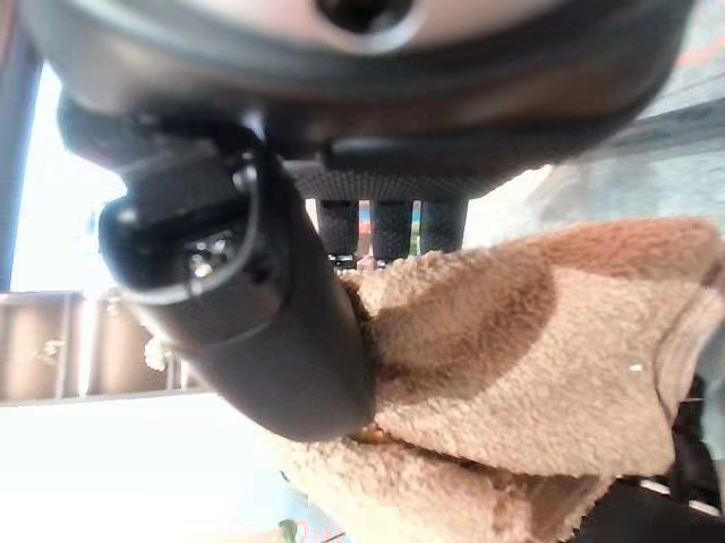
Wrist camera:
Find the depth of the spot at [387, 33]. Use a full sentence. From the lens, the spot at [387, 33] is about 42 mm away.
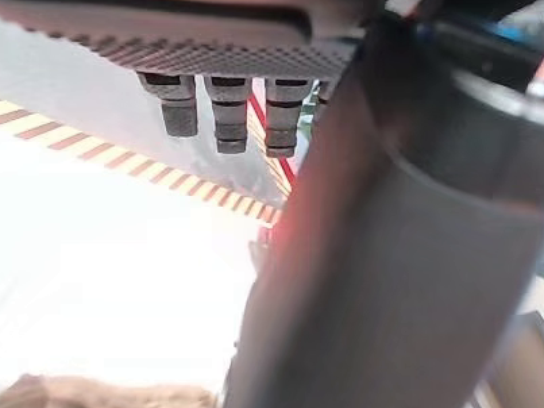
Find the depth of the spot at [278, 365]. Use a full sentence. From the lens, the spot at [278, 365] is about 65 mm away.
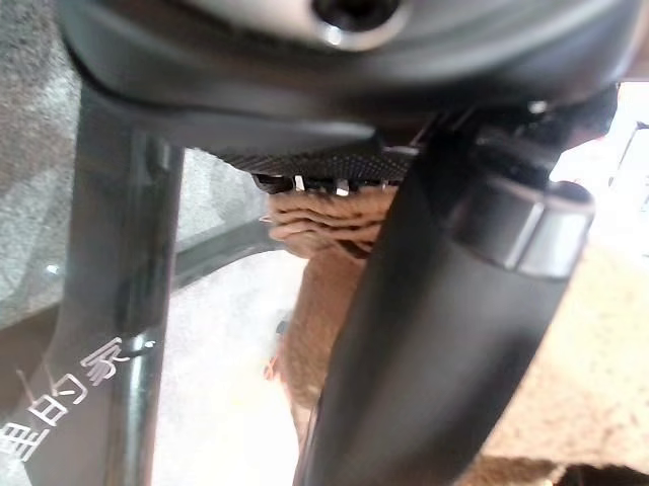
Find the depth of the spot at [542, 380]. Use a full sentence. From the lens, the spot at [542, 380] is about 79 mm away.
